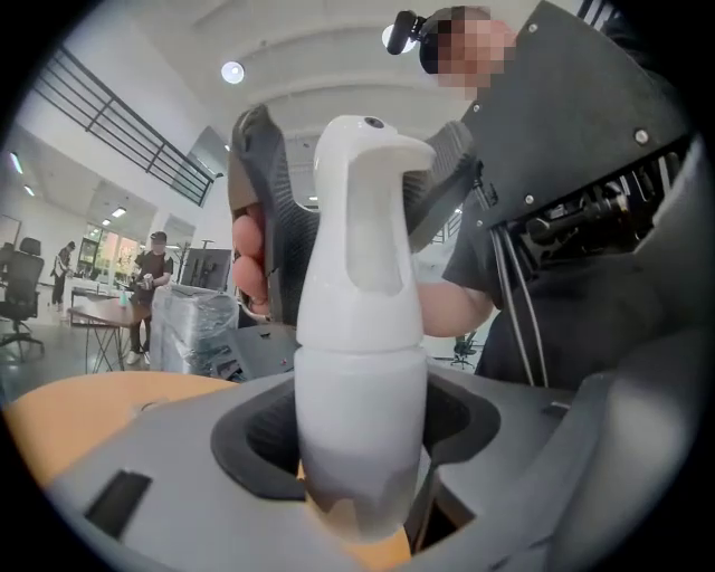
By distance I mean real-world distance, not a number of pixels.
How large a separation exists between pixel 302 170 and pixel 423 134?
607.2cm

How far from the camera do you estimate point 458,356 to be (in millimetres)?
5417

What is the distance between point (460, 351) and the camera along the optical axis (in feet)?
17.850

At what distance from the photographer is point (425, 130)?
4645 mm

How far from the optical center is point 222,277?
9.901 ft

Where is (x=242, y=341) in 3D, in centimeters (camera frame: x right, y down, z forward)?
(-84.3, 44.9, 107.3)

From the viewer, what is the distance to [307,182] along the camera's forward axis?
28.010 ft

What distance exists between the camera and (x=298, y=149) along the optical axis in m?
6.363

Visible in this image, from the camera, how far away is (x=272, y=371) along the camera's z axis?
3.585 ft

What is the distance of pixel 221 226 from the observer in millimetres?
3737

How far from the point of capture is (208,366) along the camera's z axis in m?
1.136

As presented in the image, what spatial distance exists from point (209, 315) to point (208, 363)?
0.459 m

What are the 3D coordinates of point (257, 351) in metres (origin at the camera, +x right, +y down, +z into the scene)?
(-0.758, 0.540, 1.125)

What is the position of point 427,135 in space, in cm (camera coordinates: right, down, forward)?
(263.3, -541.8, 482.1)

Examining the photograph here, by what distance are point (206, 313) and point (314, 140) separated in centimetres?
791.9
